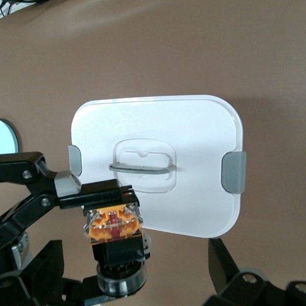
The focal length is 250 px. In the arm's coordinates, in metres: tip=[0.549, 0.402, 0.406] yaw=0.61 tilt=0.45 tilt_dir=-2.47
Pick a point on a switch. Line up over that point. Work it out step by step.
Switch: at (113, 224)
Where the gripper would land: (213, 170)
Error right in the picture ≈ -0.060 m
Error up in the picture ≈ -0.023 m
Picture right, in the arm's axes = (cos(yaw), sin(yaw)) = (cos(0.61), sin(0.61)) = (0.820, 0.573)
Picture up, in the arm's axes = (-sin(yaw), cos(yaw)) = (-0.573, 0.820)
Move = error right × picture right + error up × picture up = -0.060 × (0.820, 0.573) + (-0.023) × (-0.573, 0.820) = (-0.036, -0.053) m
Target = tip + move = (0.549, 0.402) + (-0.036, -0.053) = (0.513, 0.349) m
Length of the move = √((-0.036)² + (-0.053)²) = 0.064 m
Lined up before the move (within 0.02 m)? 0.064 ≥ 0.02, so no
